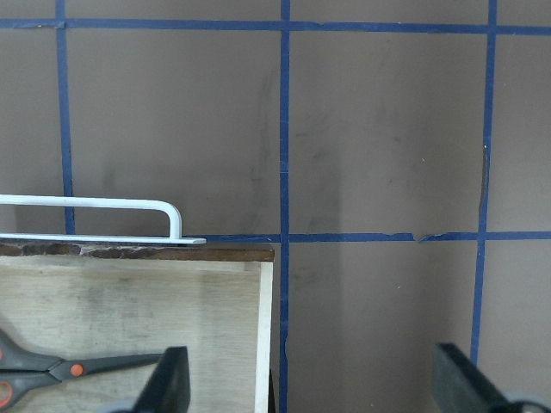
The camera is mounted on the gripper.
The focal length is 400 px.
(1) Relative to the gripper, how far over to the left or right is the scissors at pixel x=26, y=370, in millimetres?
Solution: 227 millimetres left
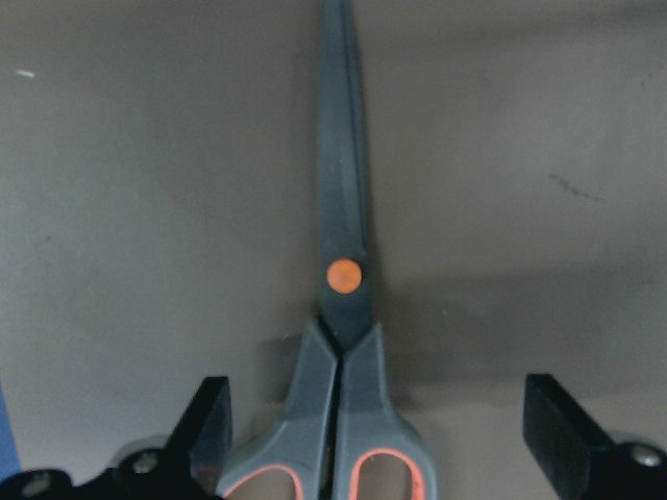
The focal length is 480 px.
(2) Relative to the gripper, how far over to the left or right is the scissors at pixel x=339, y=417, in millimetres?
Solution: 12 millimetres left
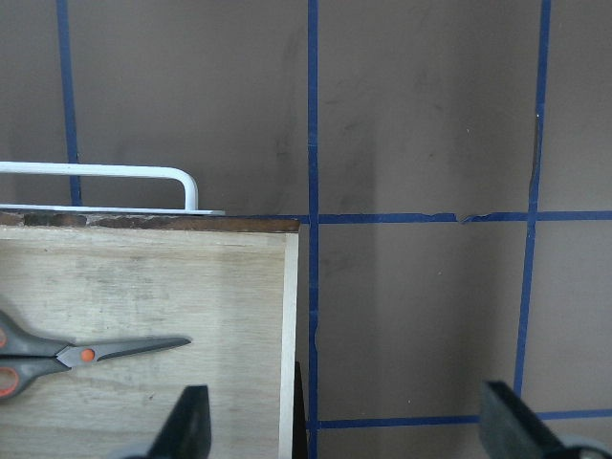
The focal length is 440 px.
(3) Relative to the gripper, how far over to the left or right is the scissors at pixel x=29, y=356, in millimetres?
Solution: 231 millimetres left
